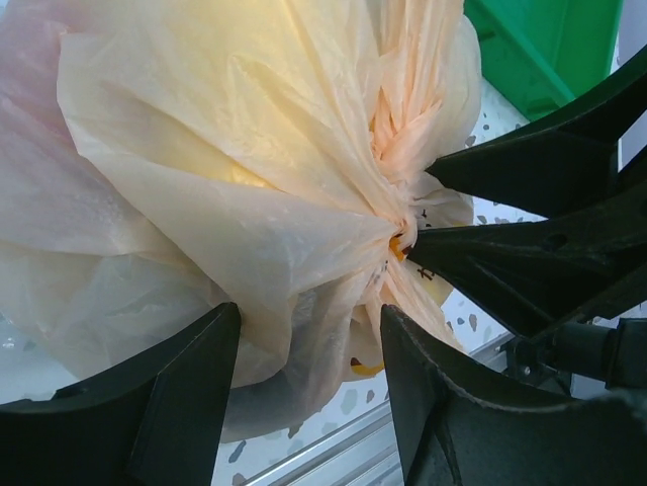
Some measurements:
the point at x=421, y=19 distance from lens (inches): 6.5
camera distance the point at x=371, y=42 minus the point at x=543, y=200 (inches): -2.3
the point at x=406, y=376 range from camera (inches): 3.9
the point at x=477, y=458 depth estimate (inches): 2.3
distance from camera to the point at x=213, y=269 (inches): 5.3
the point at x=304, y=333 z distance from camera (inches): 6.3
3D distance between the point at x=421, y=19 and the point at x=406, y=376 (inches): 5.7
